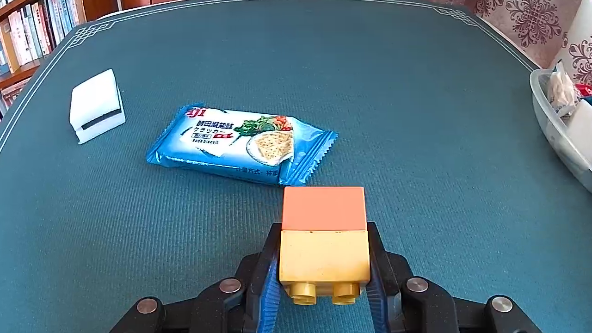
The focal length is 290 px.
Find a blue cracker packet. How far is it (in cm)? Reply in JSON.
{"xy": [245, 145], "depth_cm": 15.8}
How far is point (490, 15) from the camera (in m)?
0.479
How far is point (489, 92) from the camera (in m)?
0.278
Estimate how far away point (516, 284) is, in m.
0.135
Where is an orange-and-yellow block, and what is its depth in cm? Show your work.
Location: (325, 258)
Opposite edges: (280, 245), (368, 245)
Size in the image = 368 - 280 = 88 px
Real size: about 3.1 cm
Depth = focal length * real size / size in the image = 290 * 3.1 / 88 = 10.2 cm
